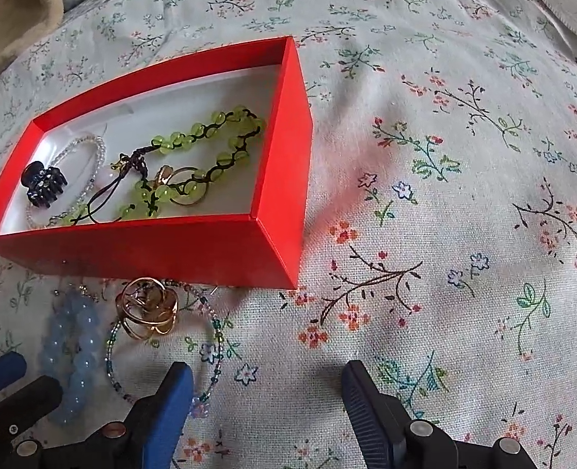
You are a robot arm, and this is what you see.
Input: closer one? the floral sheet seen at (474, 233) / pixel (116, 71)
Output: The floral sheet seen at (474, 233) sits closer.
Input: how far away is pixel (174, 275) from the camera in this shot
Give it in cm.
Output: About 12.8 cm.
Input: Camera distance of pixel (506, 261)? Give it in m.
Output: 0.119 m.
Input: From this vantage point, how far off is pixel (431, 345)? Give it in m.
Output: About 0.111 m.
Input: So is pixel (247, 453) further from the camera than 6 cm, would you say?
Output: yep
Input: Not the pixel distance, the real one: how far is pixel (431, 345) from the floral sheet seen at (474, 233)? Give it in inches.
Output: It comes to 2.2 in.
